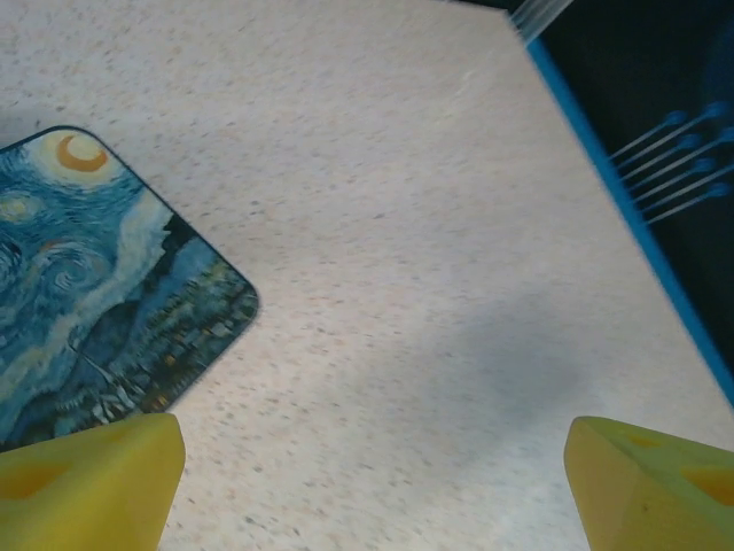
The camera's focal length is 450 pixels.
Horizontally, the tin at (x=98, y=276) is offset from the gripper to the left.
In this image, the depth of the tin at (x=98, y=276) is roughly 189 mm.
